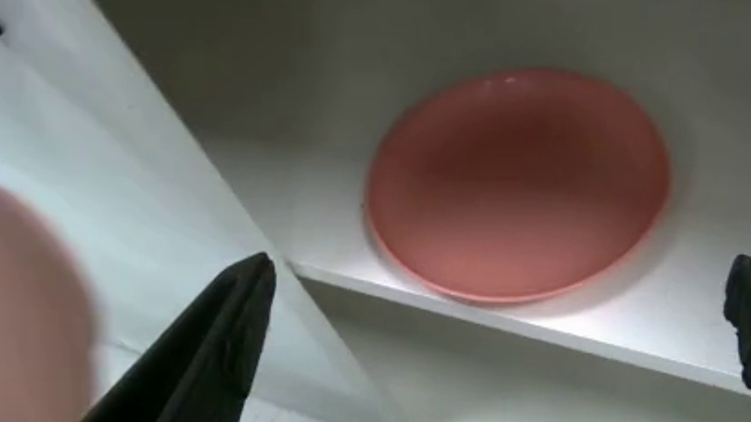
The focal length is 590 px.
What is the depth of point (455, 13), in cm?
41.6
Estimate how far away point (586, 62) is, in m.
0.37
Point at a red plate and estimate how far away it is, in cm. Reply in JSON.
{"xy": [520, 179], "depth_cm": 31.5}
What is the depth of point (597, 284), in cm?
29.7
